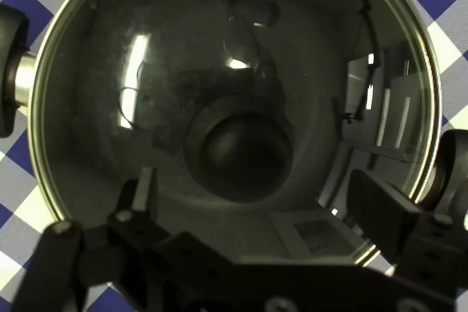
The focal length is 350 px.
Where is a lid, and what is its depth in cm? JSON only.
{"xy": [230, 106], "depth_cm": 17.8}
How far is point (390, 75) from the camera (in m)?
0.219
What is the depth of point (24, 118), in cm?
32.3
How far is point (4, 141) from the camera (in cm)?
32.9
